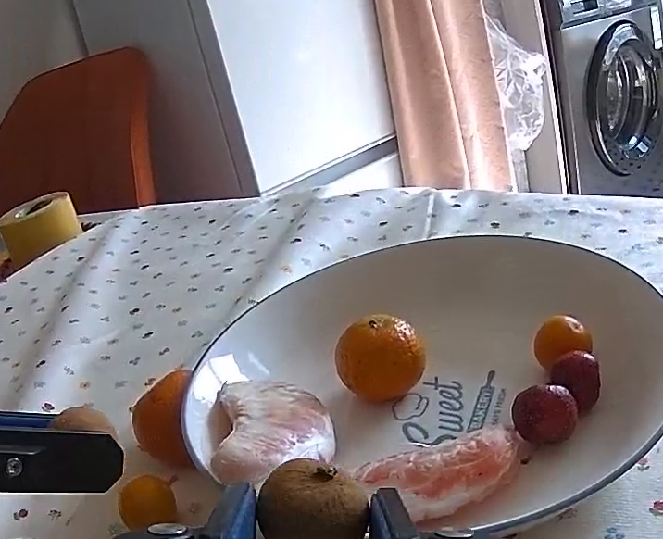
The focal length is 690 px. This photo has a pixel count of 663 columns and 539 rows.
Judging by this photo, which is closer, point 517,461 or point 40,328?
point 517,461

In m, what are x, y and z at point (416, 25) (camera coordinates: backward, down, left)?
(-1.232, -0.458, -0.158)

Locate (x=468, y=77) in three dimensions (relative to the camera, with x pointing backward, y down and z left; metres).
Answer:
(-1.308, -0.381, -0.268)

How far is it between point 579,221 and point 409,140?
2.900ft

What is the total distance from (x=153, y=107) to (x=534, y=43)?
2.930 ft

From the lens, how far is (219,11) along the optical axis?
1.036 m

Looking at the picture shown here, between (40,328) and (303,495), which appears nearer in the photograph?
(303,495)

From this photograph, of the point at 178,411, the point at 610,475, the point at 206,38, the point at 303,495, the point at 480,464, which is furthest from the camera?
the point at 206,38

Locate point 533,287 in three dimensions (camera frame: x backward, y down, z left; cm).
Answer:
(-32.7, 0.8, -9.8)

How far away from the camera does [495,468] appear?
22.8 cm

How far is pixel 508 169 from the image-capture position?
4.595 ft

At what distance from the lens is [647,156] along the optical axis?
188.6 centimetres

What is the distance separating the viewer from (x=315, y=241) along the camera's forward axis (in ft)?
1.581

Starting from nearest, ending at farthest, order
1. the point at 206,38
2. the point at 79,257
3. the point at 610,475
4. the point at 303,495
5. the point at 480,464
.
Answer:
the point at 303,495 < the point at 610,475 < the point at 480,464 < the point at 79,257 < the point at 206,38

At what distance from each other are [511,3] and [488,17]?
0.549 ft

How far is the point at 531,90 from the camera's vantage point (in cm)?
148.2

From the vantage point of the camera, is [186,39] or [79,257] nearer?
[79,257]

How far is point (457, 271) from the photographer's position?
13.79 inches

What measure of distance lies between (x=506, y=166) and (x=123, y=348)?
1128 millimetres

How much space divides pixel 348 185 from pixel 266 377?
963 mm

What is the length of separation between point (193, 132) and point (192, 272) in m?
0.758

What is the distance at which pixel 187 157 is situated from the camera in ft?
4.082

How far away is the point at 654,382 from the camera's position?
0.778ft
